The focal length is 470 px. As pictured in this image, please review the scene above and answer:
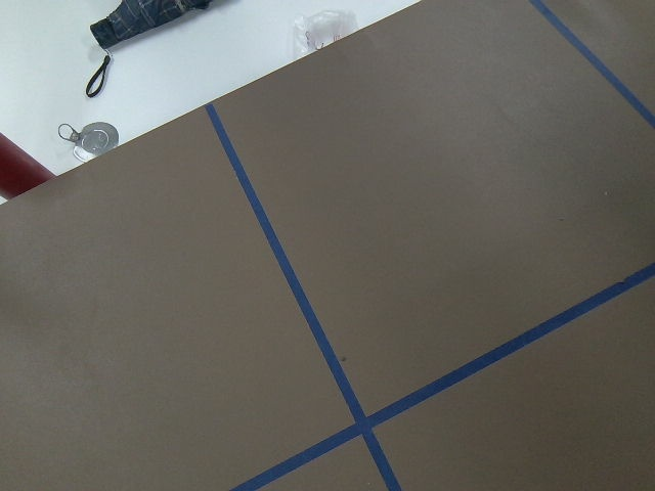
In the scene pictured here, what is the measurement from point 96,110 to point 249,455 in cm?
56.4

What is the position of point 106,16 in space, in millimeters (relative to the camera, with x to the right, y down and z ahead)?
(-344, -360, 738)

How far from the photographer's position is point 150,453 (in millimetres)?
434

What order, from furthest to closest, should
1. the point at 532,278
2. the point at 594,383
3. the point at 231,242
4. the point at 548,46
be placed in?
the point at 548,46, the point at 231,242, the point at 532,278, the point at 594,383

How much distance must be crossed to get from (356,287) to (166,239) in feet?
0.696

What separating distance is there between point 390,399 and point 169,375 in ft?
0.694

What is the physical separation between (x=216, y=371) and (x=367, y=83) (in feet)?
1.174

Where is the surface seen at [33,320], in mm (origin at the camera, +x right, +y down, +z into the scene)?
(-308, 77, 496)

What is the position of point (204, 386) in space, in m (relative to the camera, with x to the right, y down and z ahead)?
(-0.117, 0.131, 0.450)

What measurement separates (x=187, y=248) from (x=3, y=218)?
0.232 metres

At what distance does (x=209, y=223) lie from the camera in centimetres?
51.1

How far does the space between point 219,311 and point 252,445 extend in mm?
130

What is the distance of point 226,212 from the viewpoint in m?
0.514

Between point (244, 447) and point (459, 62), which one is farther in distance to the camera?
point (459, 62)

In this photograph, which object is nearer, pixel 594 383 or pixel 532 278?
pixel 594 383

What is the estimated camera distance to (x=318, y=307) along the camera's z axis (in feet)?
1.519

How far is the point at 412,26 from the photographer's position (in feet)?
1.874

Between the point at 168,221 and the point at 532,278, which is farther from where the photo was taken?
the point at 168,221

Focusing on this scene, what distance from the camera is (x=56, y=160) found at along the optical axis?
2.277 ft

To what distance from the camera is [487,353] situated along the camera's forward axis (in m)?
0.428

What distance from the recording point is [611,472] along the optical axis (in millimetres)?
383

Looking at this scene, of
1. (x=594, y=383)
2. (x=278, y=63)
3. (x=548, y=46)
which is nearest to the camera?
(x=594, y=383)

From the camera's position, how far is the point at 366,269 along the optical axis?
471 millimetres
